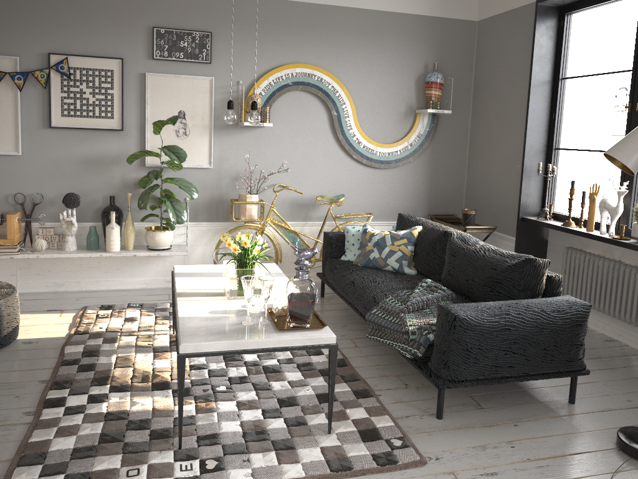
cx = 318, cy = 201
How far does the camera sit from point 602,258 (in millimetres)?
4180

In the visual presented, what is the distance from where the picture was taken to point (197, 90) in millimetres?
4850

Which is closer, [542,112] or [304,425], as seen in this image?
[304,425]

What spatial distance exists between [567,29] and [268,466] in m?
4.11

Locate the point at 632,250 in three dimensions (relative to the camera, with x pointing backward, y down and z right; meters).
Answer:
(-4.03, 0.36, 2.29)

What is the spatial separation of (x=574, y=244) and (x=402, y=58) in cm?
232

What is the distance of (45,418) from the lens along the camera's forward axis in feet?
8.75

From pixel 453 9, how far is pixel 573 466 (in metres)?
4.27

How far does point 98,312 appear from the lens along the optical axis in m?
4.20

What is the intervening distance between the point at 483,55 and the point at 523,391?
133 inches

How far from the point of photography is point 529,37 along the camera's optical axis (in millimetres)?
4732

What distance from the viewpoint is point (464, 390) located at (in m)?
3.18

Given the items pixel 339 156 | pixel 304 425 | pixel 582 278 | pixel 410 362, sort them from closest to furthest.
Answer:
pixel 304 425
pixel 410 362
pixel 582 278
pixel 339 156

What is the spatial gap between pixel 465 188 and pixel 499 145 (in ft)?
2.34

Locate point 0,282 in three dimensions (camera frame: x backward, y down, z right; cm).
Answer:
(-374, 55, -216)

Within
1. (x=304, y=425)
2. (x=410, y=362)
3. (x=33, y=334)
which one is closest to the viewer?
(x=304, y=425)

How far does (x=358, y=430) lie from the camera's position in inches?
105

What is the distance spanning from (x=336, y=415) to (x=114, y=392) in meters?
1.19

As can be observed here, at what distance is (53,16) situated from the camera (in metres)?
4.49

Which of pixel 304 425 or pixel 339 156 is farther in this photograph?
pixel 339 156

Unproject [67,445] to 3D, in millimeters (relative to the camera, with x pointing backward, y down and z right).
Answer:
(-2441, 1076, -1113)

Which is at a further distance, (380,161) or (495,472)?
(380,161)

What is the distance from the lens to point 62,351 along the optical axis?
136 inches
